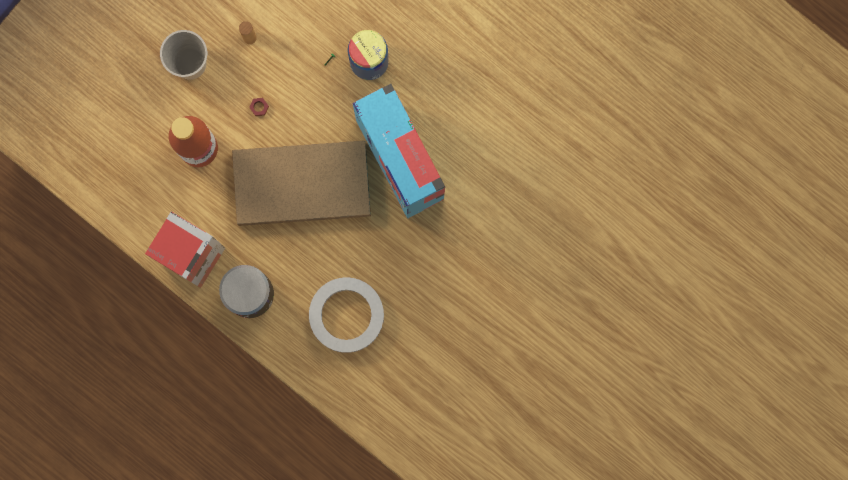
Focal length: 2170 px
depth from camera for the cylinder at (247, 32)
~10.7 ft
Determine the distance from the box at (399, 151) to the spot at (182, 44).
~1.3 ft
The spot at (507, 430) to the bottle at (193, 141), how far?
~2.1 ft
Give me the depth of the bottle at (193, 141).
~10.3 ft
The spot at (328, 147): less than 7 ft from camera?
no
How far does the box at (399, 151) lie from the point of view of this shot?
~10.3 ft
